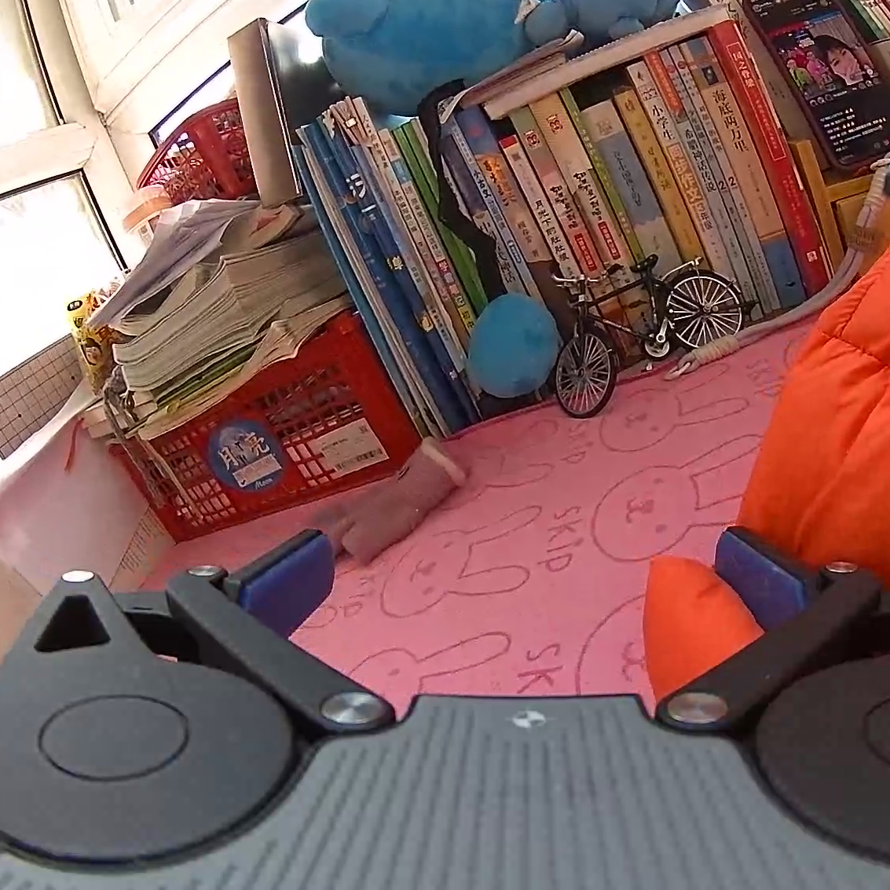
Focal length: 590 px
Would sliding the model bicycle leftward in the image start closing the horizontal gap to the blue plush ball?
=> Yes.
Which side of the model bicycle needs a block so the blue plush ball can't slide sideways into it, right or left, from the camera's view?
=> Left.
